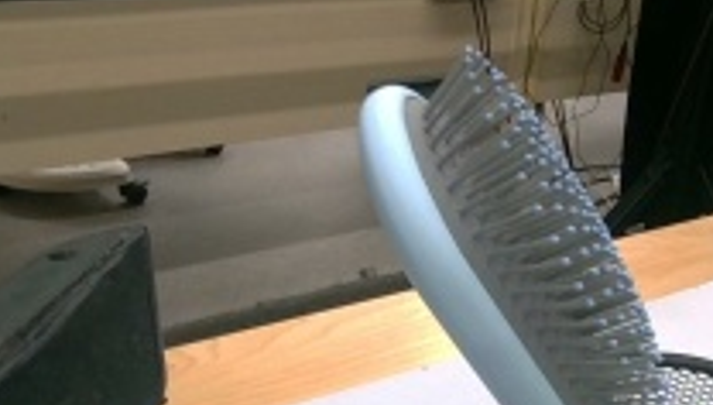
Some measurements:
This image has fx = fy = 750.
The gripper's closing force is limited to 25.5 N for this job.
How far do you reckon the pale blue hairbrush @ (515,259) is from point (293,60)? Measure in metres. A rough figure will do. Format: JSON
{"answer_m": 1.3}
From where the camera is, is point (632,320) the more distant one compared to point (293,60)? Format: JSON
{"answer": false}
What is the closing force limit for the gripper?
The closing force limit is 25.5 N.
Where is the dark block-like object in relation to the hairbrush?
To the left of it
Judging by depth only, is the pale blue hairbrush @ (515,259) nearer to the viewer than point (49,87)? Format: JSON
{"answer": true}
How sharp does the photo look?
Soft and slightly blurry
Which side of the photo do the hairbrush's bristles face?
The bristles face the right side of the photo.
